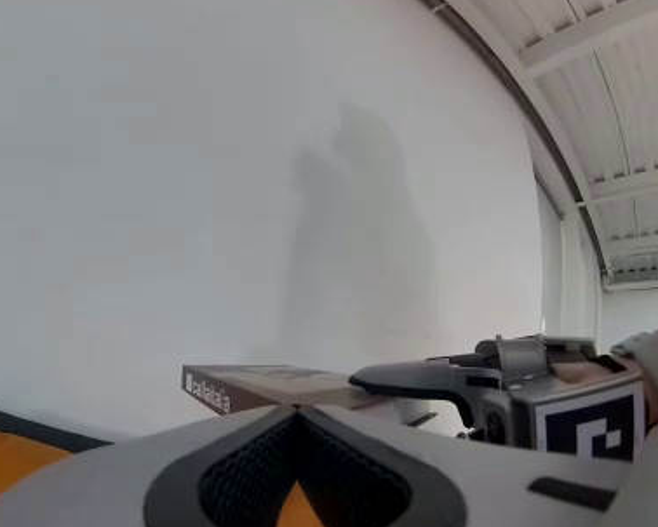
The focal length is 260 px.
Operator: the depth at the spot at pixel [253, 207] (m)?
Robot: 0.48 m
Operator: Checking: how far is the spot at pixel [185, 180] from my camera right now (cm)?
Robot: 41 cm
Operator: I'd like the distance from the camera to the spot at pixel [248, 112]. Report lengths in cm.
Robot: 50 cm
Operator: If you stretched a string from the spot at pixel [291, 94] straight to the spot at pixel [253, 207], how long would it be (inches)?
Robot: 12 in
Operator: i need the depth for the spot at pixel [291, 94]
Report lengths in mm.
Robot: 562 mm
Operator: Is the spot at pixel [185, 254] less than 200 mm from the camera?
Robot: nope
